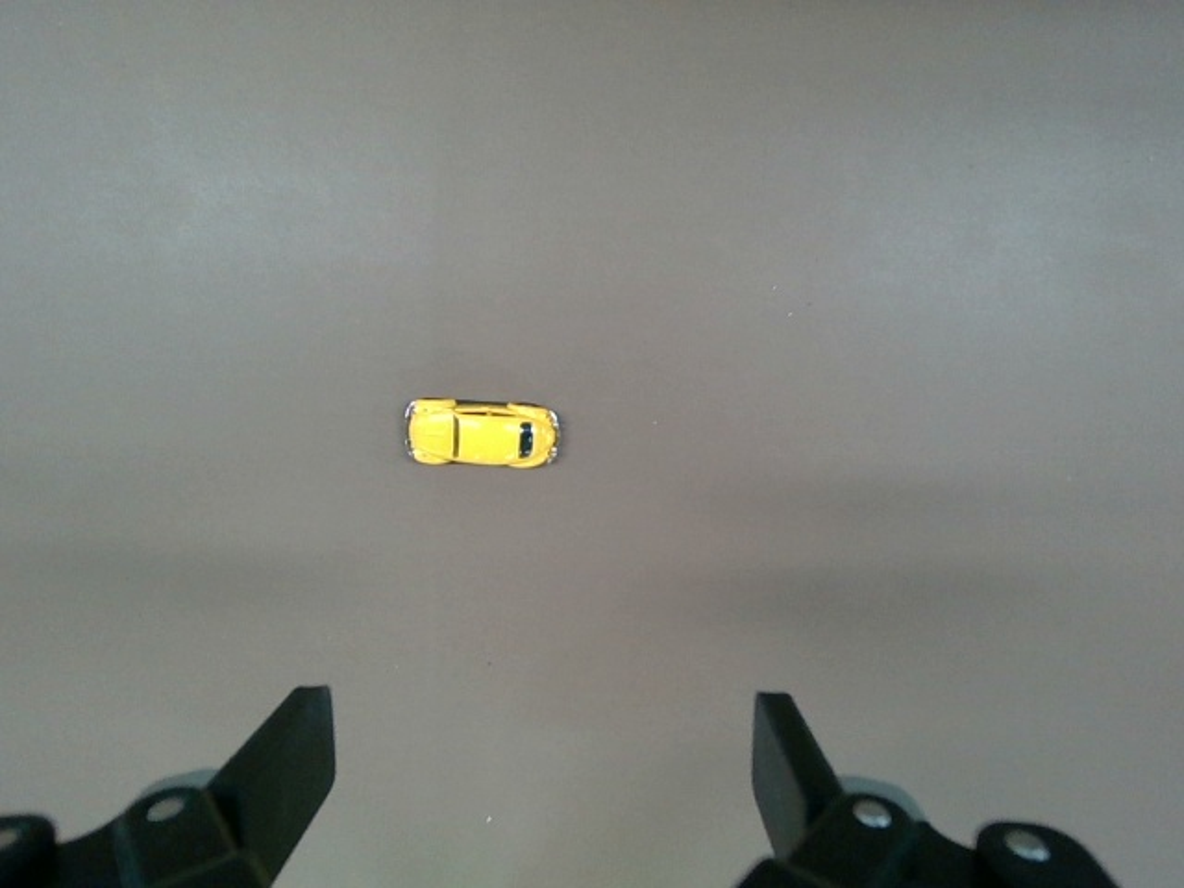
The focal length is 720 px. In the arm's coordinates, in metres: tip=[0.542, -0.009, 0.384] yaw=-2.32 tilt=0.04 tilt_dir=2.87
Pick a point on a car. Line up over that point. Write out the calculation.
Car: at (478, 433)
Going straight down, the gripper lands at: (567, 447)
Gap right in the picture ≈ -0.063 m
Gap up in the picture ≈ 0.016 m
Picture right, in the arm's axes = (cos(yaw), sin(yaw)) = (cos(-2.32), sin(-2.32)) = (-0.681, -0.732)
Picture up, in the arm's axes = (-sin(yaw), cos(yaw)) = (0.732, -0.681)
Move = gap right × picture right + gap up × picture up = -0.063 × (-0.681, -0.732) + 0.016 × (0.732, -0.681) = (0.055, 0.035) m
Goal = tip + move = (0.542, -0.009) + (0.055, 0.035) = (0.597, 0.026) m
Distance to move = √(0.055² + 0.035²) = 0.065 m
Lined up before moving (within 0.02 m)? 0.065 ≥ 0.02, so no
